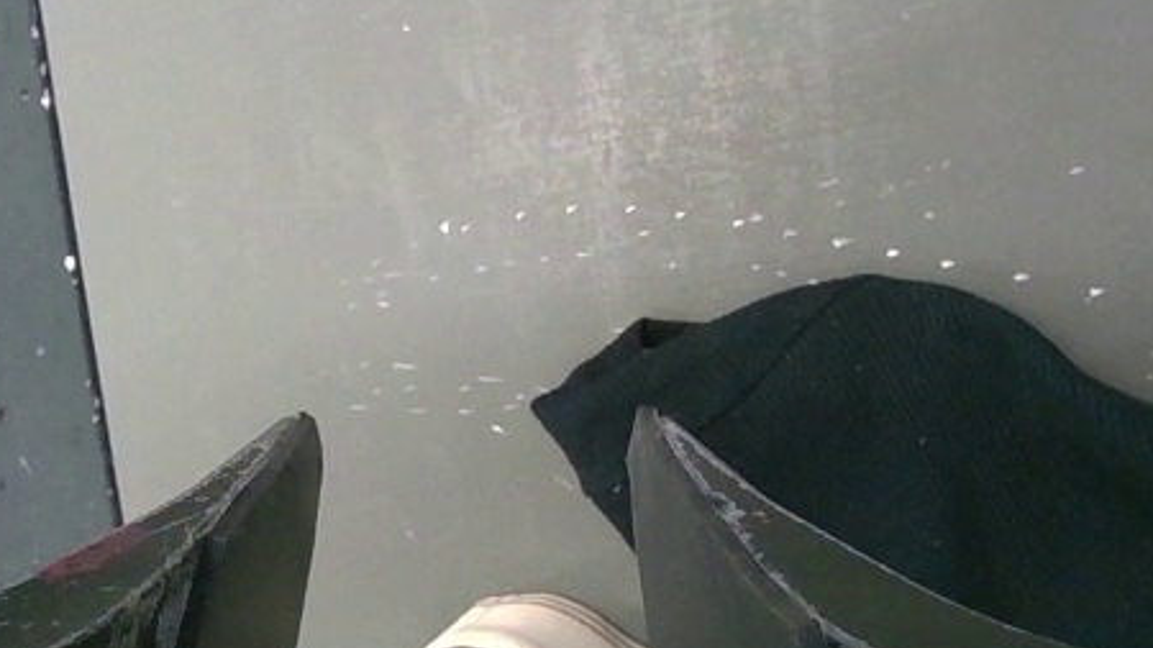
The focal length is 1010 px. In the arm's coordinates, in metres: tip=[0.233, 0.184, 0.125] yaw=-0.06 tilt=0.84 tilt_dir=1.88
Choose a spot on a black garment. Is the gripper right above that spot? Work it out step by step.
Black garment: pixel (900, 413)
Spot straight below the gripper: (626, 356)
Error right in the picture ≈ 0.061 m
Error up in the picture ≈ -0.009 m
Picture right, in the arm's axes = (cos(yaw), sin(yaw)) = (cos(-0.06), sin(-0.06)) = (0.998, -0.060)
Picture up, in the arm's axes = (-sin(yaw), cos(yaw)) = (0.060, 0.998)
Move = error right * picture right + error up * picture up = 0.061 * (0.998, -0.060) + (-0.009) * (0.060, 0.998) = (0.060, -0.013) m
Goal = tip + move = (0.233, 0.184) + (0.060, -0.013) = (0.293, 0.171) m
Length of the move = sqrt(0.060^2 + (-0.013)^2) = 0.061 m
Lined up (within 0.02 m)? 0.061 >= 0.02, so no
